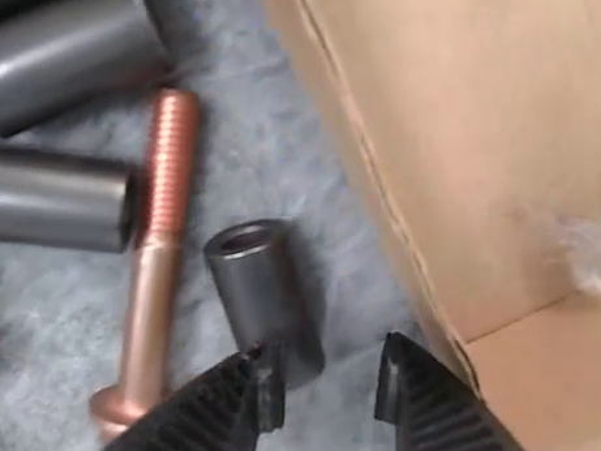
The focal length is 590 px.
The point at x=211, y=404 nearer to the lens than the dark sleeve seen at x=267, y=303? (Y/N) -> Y.
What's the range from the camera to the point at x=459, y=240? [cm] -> 14.6 cm.
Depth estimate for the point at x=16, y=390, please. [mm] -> 133 mm.
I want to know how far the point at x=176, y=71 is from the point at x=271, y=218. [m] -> 0.038 m.
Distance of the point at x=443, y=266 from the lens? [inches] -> 5.8 in.
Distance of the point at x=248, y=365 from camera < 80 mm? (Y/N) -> N.
